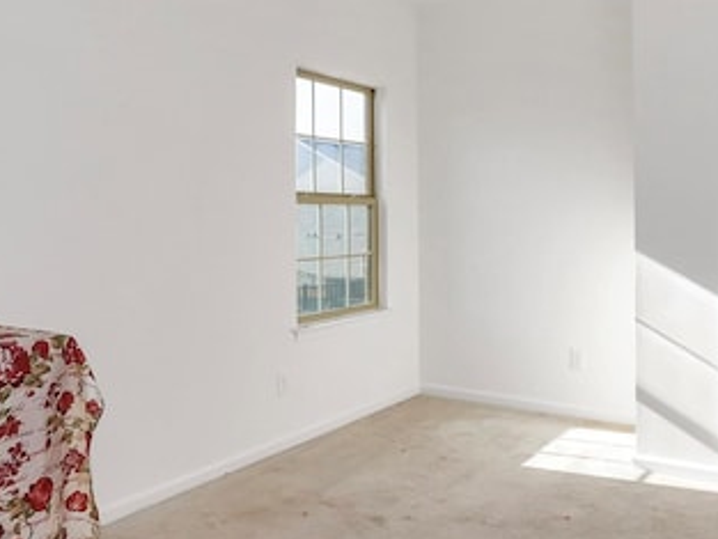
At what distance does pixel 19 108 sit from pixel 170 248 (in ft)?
2.91

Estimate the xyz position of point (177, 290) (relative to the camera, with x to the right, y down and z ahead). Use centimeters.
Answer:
(-82, 9, 359)

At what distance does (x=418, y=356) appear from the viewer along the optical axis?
5.36 metres

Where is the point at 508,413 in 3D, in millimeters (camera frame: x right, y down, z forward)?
(983, 935, 4803)

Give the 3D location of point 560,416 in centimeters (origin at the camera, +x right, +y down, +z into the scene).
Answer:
(131, 94, 470)

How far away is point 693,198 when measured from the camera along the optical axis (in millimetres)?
3357

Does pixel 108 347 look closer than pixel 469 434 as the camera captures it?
Yes

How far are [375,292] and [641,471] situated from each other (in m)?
2.14

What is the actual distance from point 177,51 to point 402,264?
7.30 ft

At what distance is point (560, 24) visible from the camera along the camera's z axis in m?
4.59

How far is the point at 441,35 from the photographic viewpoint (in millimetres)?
5118

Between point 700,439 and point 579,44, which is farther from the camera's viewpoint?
point 579,44

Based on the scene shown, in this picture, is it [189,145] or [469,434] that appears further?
[469,434]

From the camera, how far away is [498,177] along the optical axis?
4932 mm

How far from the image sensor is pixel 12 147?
2.95 metres

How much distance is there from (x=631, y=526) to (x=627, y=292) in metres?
1.81

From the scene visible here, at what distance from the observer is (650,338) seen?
355 cm

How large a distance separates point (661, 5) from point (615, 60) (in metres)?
0.99

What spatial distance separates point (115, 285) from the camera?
3331mm

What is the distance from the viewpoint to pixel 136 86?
3.37m

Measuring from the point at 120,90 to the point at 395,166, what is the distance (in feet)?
7.20
